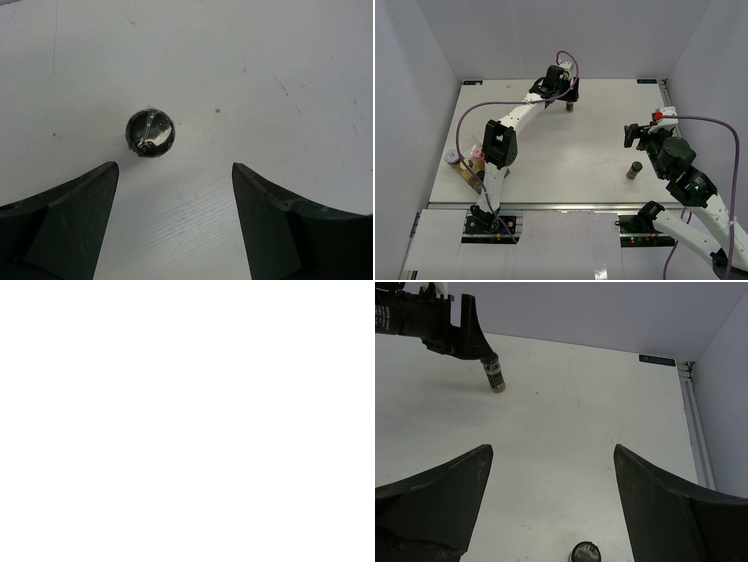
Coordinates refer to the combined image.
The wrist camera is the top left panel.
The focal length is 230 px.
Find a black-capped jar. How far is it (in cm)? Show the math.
Location: (150, 133)
Edge pixels: (125, 132), (175, 132)
Apparent size = 175 − 125 = 50 px
Actual size ≈ 4.1 cm
Distance from the camera = focal length × actual size / apparent size = 230 × 4.1 / 50 = 18.9 cm
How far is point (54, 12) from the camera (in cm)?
28.2
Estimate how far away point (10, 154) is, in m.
0.260
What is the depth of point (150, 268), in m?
0.279
